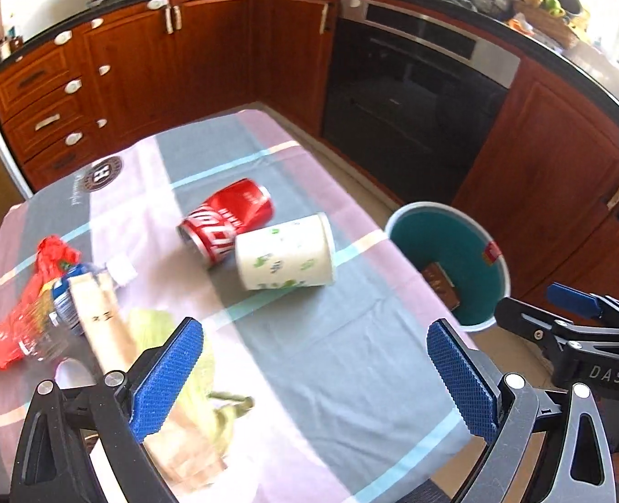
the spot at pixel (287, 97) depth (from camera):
1126 mm
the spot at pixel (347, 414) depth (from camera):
209 mm
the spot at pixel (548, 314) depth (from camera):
105 mm
